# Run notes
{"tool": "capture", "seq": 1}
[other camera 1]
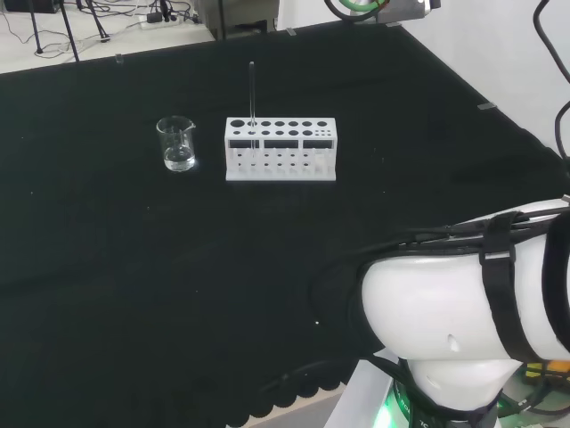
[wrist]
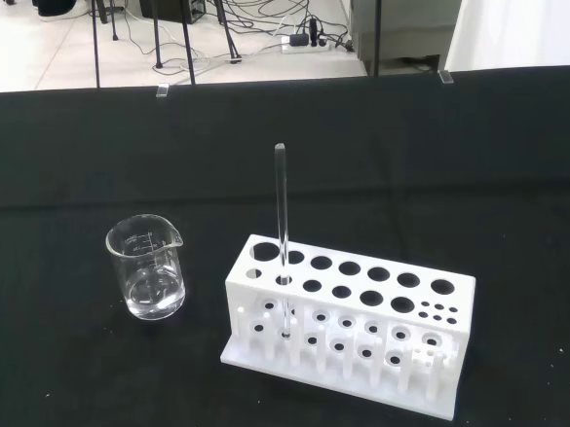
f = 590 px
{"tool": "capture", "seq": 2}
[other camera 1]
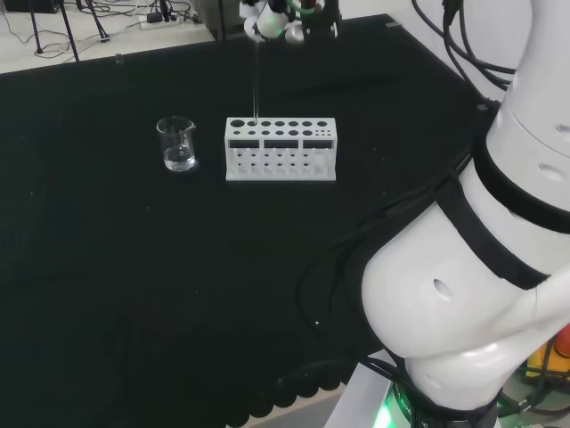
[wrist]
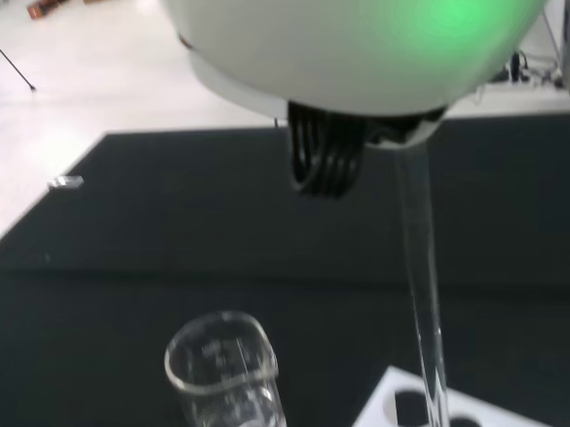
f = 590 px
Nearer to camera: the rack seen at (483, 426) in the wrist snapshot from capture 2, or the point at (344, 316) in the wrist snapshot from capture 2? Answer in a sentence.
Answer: The rack seen at (483, 426) in the wrist snapshot from capture 2 is closer to the camera.
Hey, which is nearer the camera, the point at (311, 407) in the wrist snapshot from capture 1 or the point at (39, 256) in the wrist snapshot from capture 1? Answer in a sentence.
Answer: Pretty sure it's the point at (311, 407) in the wrist snapshot from capture 1.
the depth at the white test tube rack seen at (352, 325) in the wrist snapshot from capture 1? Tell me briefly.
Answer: Somewhere near 57 cm.
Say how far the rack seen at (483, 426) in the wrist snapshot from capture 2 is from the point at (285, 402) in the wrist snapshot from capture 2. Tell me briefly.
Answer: Straight line: 18 cm.
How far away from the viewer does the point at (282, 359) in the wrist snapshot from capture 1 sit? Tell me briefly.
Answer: 60 cm from the camera.
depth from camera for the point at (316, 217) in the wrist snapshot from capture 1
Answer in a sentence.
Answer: That's 77 cm.
